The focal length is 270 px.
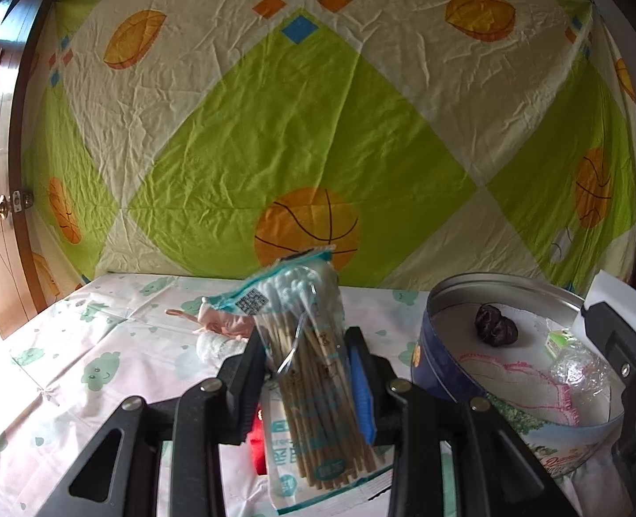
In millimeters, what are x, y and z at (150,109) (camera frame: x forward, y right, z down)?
(308, -253, -231)

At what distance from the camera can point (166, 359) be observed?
24.4 cm

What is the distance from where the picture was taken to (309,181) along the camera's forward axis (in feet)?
1.105

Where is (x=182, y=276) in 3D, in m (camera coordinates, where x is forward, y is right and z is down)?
(0.439, -0.241, 0.031)

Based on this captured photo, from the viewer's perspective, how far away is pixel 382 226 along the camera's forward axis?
1.198 feet

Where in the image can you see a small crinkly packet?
(579,358)

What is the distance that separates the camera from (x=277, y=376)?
9.7 cm

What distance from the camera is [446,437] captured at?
0.210ft

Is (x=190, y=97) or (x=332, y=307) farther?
(x=190, y=97)

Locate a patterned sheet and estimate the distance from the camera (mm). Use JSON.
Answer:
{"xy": [314, 119], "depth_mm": 307}

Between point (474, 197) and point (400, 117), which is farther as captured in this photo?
point (474, 197)

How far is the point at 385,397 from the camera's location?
3.00 inches

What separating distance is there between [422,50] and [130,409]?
0.430 m

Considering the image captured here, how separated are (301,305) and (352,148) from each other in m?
0.265

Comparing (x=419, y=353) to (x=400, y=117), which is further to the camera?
(x=400, y=117)

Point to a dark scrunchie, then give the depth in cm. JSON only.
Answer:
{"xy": [495, 325], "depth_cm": 25.3}

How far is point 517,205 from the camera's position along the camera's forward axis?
0.346 metres

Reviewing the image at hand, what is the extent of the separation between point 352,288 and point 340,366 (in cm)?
31.7

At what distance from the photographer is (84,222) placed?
399mm

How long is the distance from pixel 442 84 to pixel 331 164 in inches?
7.57

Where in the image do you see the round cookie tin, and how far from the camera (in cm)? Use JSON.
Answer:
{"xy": [442, 375], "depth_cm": 16.8}
